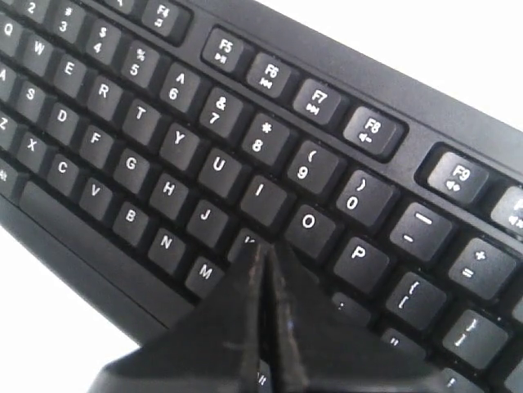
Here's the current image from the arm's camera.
[request] left or right for the keyboard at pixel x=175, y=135
[reply] left
[request] How much more must the gripper move forward for its fingers to be level with the keyboard? A rough figure will do. Write numbers in words.
[reply] five centimetres
